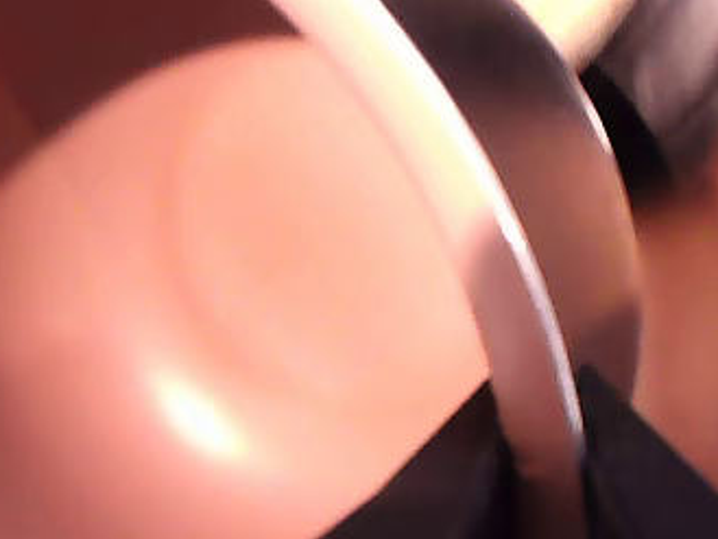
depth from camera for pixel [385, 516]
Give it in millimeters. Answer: approximately 96 mm
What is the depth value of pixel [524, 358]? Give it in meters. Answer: approximately 0.104 m
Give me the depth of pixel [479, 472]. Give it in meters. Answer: approximately 0.103 m
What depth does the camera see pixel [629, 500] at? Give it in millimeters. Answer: approximately 94 mm
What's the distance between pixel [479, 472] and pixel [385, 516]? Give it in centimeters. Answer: approximately 1.2 cm
